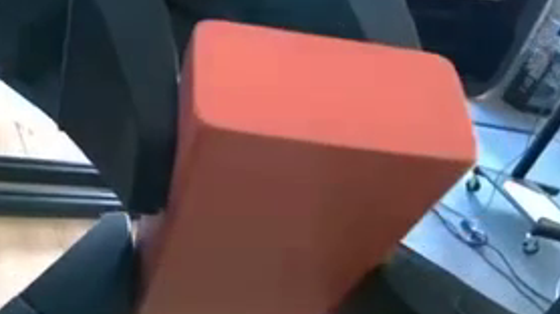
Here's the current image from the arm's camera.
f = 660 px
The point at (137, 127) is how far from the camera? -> ~8.2 cm.
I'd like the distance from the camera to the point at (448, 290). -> ~8.0 cm.
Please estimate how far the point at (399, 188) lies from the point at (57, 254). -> ~56.6 cm.
